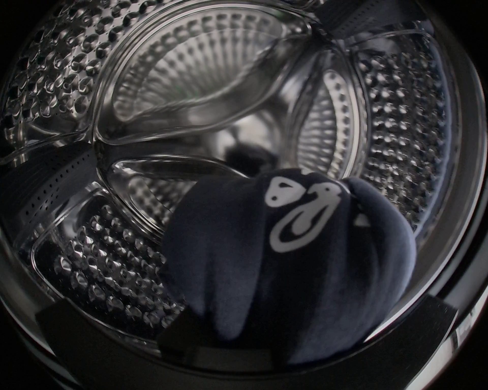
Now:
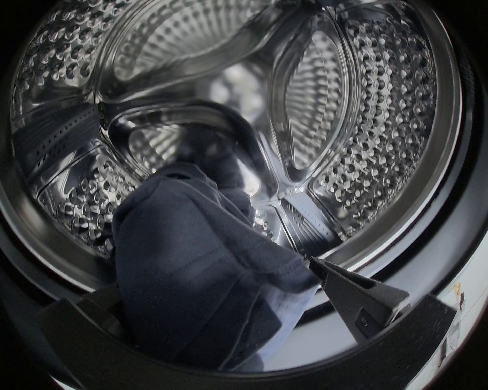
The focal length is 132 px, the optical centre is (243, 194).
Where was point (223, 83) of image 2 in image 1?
[234, 136]
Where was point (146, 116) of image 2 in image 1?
[148, 164]
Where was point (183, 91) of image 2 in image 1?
[190, 143]
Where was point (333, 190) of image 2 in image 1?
hidden
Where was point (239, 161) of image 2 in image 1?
hidden
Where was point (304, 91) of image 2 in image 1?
[317, 141]
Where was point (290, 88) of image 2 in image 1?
[305, 140]
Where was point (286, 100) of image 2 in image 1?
[300, 153]
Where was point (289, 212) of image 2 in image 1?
hidden
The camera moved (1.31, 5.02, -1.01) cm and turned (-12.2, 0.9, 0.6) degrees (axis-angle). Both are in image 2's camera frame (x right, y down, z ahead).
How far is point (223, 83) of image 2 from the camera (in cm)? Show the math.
In image 1: (234, 136)
Lens distortion: too large to triangulate
Depth by eye ≈ 14.9 cm
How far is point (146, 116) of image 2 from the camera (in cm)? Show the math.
In image 1: (148, 164)
Lens distortion: too large to triangulate
Depth by eye ≈ 16.4 cm
